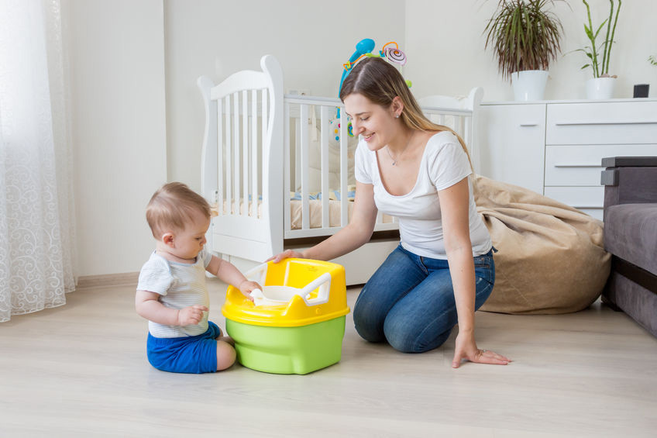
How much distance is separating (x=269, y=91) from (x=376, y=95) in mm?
781

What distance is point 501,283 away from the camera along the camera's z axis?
1880 mm

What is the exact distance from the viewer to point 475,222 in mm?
1535

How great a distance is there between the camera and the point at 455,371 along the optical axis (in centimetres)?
133

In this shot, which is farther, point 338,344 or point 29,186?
point 29,186

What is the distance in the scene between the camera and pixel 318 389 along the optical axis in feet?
3.99

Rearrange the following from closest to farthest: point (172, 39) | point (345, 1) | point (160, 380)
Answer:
1. point (160, 380)
2. point (172, 39)
3. point (345, 1)

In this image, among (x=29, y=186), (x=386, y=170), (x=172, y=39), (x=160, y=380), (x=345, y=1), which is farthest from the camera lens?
(x=345, y=1)

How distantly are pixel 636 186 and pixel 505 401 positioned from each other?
1.10m

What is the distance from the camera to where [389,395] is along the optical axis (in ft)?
3.88

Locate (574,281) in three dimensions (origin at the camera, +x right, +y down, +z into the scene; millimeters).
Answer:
(818, 206, 1854)

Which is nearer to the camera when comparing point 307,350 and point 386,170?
point 307,350

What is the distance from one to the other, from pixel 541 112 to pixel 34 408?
2.60 metres

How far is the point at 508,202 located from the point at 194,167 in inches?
56.6

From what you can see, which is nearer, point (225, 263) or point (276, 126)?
point (225, 263)

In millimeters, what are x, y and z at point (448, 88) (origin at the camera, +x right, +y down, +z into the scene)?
(723, -786, 3367)

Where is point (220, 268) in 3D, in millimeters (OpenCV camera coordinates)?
(-277, 127, 1428)

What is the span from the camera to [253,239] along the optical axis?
2.17 meters

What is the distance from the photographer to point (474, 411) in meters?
1.10

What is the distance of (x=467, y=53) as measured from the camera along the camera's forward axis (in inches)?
131

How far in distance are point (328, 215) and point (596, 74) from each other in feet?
6.08

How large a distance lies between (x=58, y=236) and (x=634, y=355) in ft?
6.08

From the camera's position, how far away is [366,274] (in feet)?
7.52
